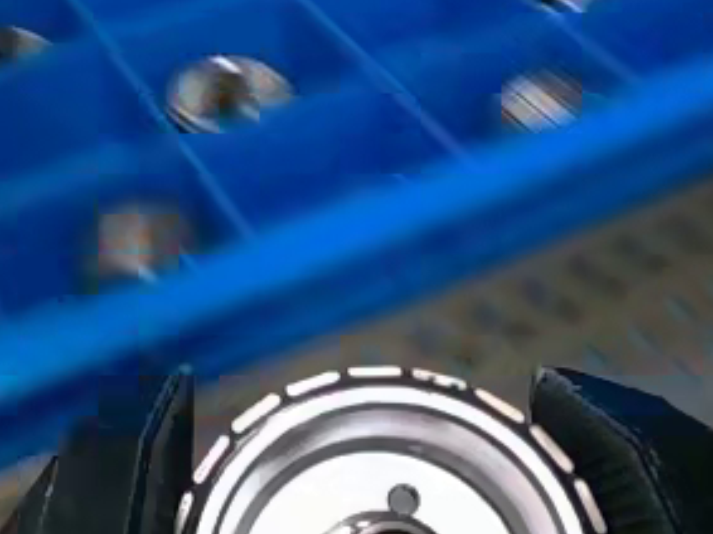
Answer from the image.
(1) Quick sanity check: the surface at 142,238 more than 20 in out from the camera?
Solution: nope
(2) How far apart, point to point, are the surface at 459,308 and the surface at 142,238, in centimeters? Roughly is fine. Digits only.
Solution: 7
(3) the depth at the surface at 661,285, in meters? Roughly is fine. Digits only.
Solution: 0.26
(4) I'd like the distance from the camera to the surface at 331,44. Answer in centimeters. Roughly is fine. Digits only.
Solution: 26
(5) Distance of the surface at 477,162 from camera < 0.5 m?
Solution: yep
